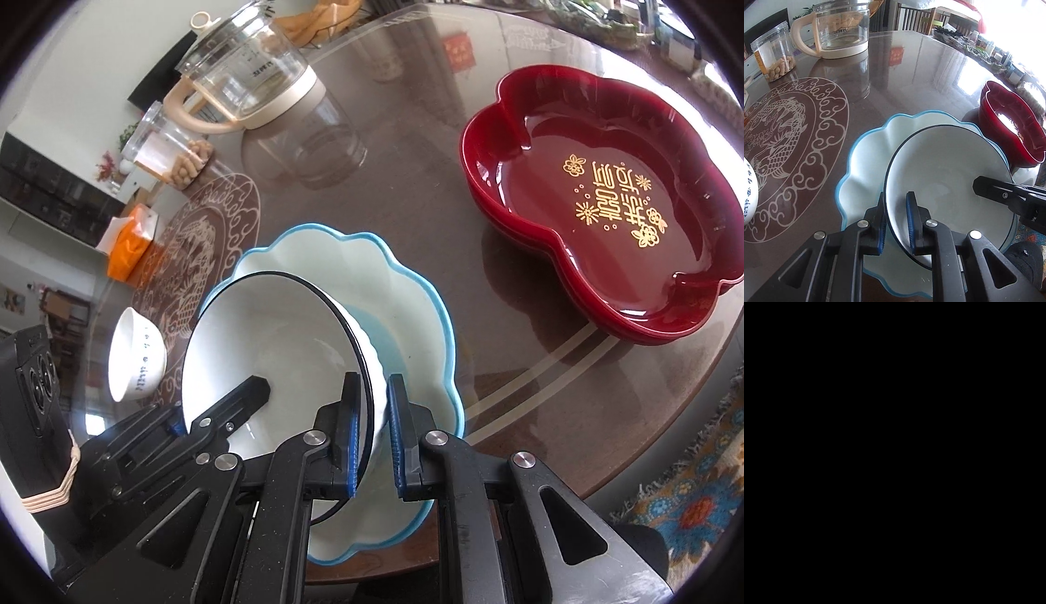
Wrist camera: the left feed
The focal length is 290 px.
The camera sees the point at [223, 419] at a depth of twelve centimetres.
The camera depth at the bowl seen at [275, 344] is fifteen centimetres.
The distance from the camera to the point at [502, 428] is thirteen centimetres.
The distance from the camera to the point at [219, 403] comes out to thirteen centimetres.
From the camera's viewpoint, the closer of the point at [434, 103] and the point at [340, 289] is the point at [340, 289].
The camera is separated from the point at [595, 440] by ten centimetres.
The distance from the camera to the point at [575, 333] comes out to twelve centimetres.
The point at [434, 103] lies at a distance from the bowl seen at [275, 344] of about twenty-five centimetres.
